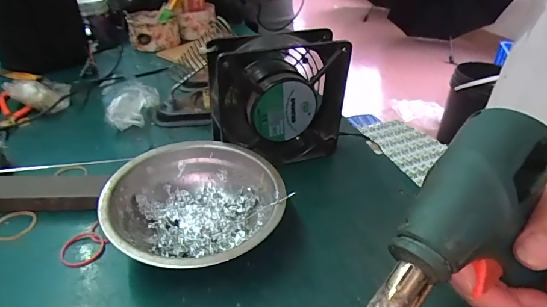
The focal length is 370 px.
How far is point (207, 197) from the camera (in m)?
0.25
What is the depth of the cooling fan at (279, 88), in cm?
33.9
